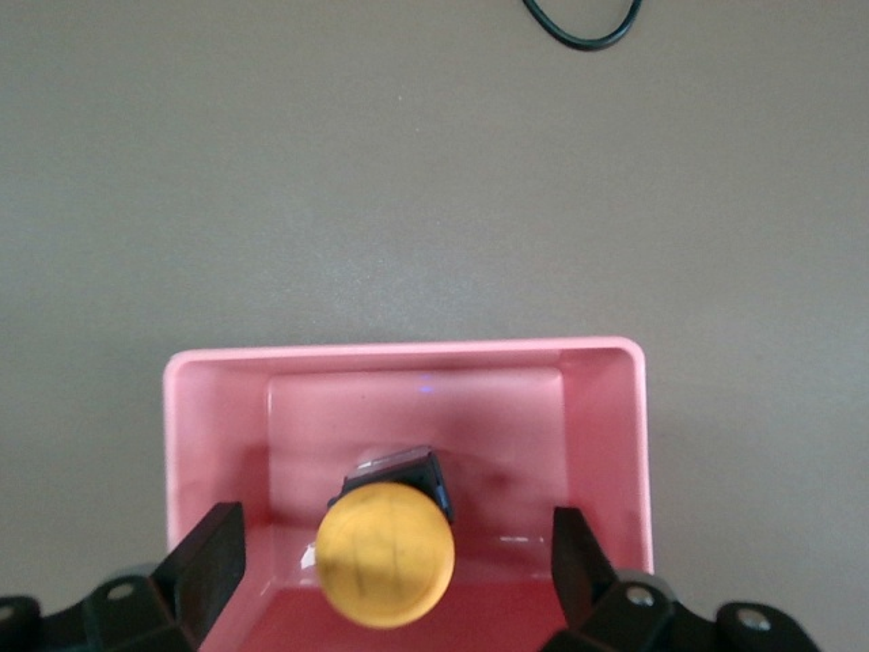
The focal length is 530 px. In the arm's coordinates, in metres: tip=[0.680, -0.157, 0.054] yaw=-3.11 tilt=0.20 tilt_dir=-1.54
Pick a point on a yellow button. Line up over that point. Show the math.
Yellow button: pixel (386, 552)
Where the gripper would land: (403, 519)
Offset right in the image: about -0.003 m
Offset up in the image: about -0.003 m
Image right, in the arm's axes = (cos(yaw), sin(yaw)) = (cos(-3.11), sin(-3.11)) = (-1.000, -0.032)
Image up, in the arm's axes = (-sin(yaw), cos(yaw)) = (0.032, -1.000)
Move = offset right * image right + offset up * image up = -0.003 * (-1.000, -0.032) + (-0.003) * (0.032, -1.000) = (0.003, 0.003) m
Goal = tip + move = (0.680, -0.157) + (0.003, 0.003) = (0.683, -0.154) m
Length of the move = sqrt(0.003^2 + 0.003^2) = 0.004 m
Lined up already (within 0.02 m)? 0.004 < 0.02, so yes
